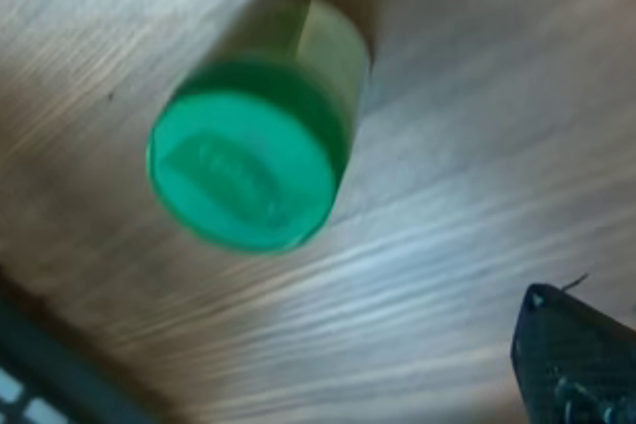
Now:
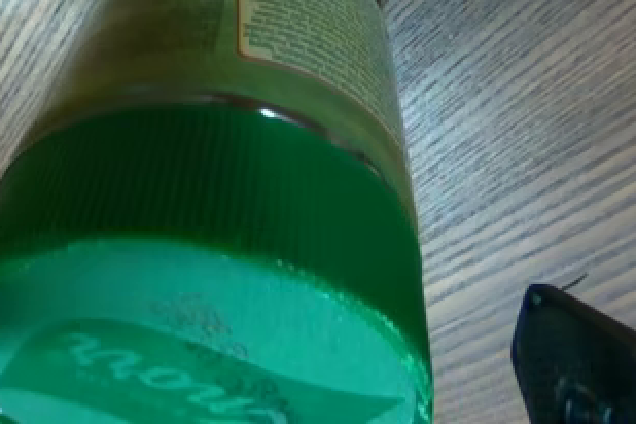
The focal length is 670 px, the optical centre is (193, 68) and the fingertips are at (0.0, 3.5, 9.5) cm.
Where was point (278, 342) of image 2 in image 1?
[286, 162]
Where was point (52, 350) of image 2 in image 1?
[192, 147]
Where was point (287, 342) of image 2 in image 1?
[289, 162]
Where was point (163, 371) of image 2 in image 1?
[232, 168]
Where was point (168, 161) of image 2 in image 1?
[262, 82]
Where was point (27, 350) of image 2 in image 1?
[182, 144]
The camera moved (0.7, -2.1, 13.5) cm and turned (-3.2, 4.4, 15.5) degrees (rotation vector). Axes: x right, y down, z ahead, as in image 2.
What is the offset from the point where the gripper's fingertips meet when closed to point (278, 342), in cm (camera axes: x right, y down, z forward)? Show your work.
Same point in image 1: (286, 162)
Lens distortion: small
Without the rotation = (286, 162) rotated by (3.2, -4.4, -15.5) degrees = (251, 103)
Parallax in y = 103 - 342 = -239 px
Pixels from centre = 103 - 68 = 35 px
Depth = (focal length * move down - pixels from centre * move ahead) / parallax = (670 * (-2.1) - 35 * 13.5) / (-239) = (-1407 - 472.5) / (-239) = -1879.5 / (-239) = 7.9 cm
Right of the camera = (x - centre x) * depth / focal length = (278 - 193) * 7.9 / 670 = 1.0 cm
Down from the camera = (y - centre y) * depth / focal length = (342 - 68) * 7.9 / 670 = 3.2 cm
From the fingertips = (right, down, depth) - fingertips = (1.0, 3.2, 7.9) - (0.0, 3.5, 9.5) = (1.0, -0.3, -1.6) cm
Between the fingers? yes
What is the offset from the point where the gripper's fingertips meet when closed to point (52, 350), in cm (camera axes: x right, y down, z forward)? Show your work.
Same point in image 1: (192, 147)
Lens distortion: small
Without the rotation = (192, 147) rotated by (3.2, -4.4, -15.5) degrees = (157, 114)
Parallax in y = 114 - 350 = -236 px
Pixels from centre = 114 - 68 = 46 px
Depth = (focal length * move down - pixels from centre * move ahead) / parallax = (670 * (-2.1) - 46 * 13.5) / (-236) = (-1407 - 621) / (-236) = -2028 / (-236) = 8.6 cm
Right of the camera = (x - centre x) * depth / focal length = (52 - 193) * 8.6 / 670 = -1.8 cm
Down from the camera = (y - centre y) * depth / focal length = (350 - 68) * 8.6 / 670 = 3.6 cm
From the fingertips = (right, down, depth) - fingertips = (-1.8, 3.6, 8.6) - (0.0, 3.5, 9.5) = (-1.8, 0.1, -0.9) cm
Between the fingers? yes
